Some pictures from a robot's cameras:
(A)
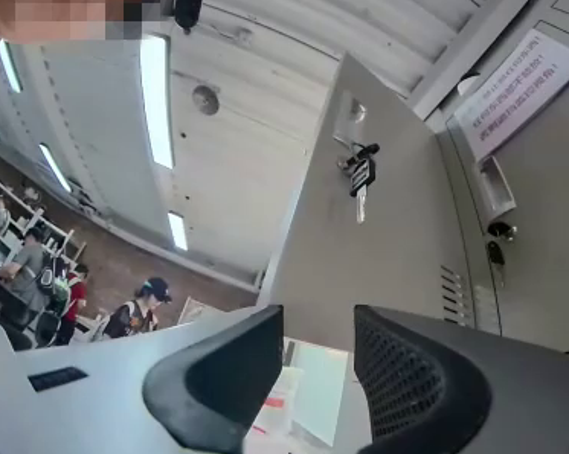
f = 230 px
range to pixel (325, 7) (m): 0.9
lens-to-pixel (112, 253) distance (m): 4.3
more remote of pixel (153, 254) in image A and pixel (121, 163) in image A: pixel (153, 254) in image A
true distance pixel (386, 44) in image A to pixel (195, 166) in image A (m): 2.1
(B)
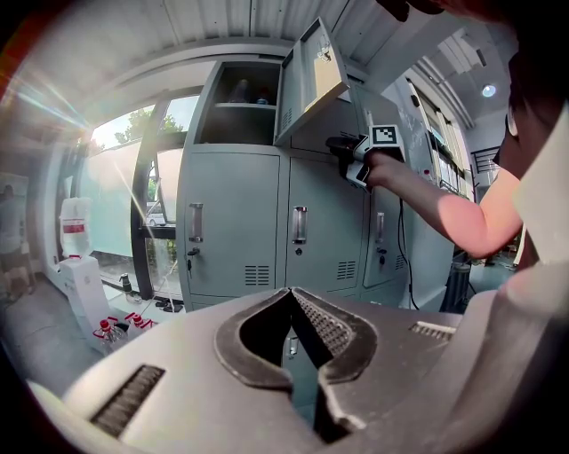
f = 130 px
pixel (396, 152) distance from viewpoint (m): 0.2
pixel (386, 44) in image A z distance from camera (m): 1.0
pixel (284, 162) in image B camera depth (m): 0.4
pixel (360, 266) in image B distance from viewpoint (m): 0.4
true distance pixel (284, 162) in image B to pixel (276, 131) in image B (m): 0.1
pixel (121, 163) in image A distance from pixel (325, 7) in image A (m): 3.1
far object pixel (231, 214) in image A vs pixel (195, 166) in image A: pixel (231, 214) in image A
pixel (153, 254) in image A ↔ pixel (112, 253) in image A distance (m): 0.9
